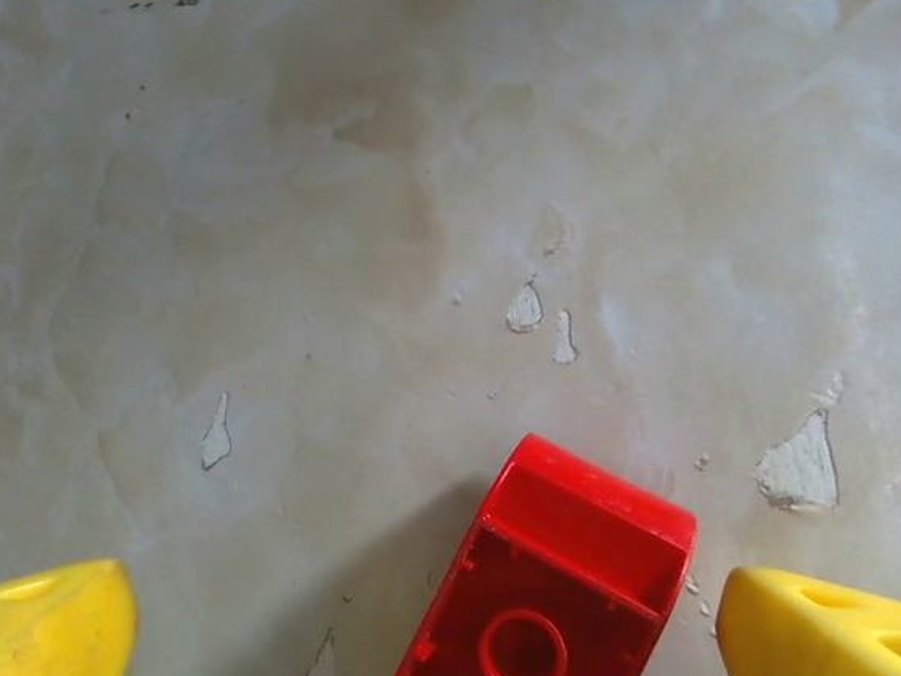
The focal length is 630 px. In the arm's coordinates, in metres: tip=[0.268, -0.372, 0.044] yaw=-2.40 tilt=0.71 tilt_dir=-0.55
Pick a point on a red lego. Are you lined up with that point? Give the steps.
Red lego: at (537, 620)
Spot straight below the gripper: (435, 593)
Error right in the picture ~ 0.016 m
Error up in the picture ~ -0.004 m
Picture right, in the arm's axes = (cos(yaw), sin(yaw)) = (cos(-2.40), sin(-2.40)) = (-0.737, -0.675)
Picture up, in the arm's axes = (-sin(yaw), cos(yaw)) = (0.675, -0.737)
Move = error right * picture right + error up * picture up = 0.016 * (-0.737, -0.675) + (-0.004) * (0.675, -0.737) = (-0.014, -0.008) m
Target = tip + move = (0.268, -0.372) + (-0.014, -0.008) = (0.254, -0.380) m
Length of the move = sqrt((-0.014)**2 + (-0.008)**2) = 0.016 m
Lined up (within 0.02 m)? 0.016 < 0.02, so yes
